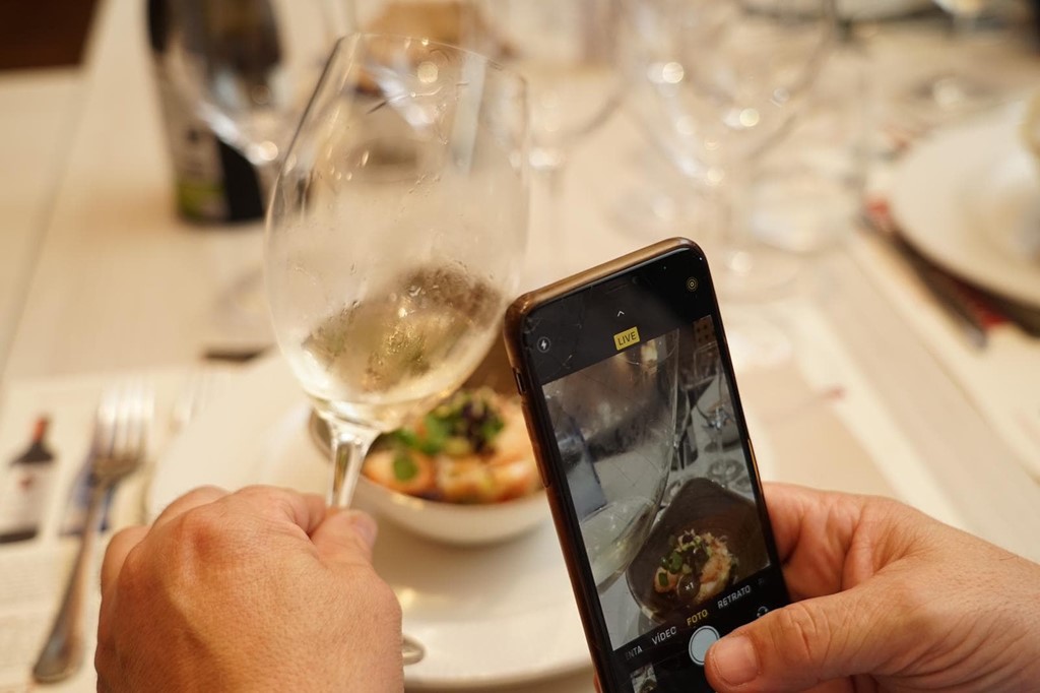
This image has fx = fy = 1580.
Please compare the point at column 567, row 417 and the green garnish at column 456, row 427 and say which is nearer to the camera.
point at column 567, row 417

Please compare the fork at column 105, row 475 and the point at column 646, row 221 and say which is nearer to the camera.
fork at column 105, row 475

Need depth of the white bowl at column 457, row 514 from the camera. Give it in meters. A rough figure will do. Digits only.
0.72

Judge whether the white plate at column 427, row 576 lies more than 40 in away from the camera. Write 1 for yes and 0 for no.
0

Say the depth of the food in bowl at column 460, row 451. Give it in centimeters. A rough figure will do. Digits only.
77

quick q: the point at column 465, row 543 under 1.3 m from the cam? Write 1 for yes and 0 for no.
1

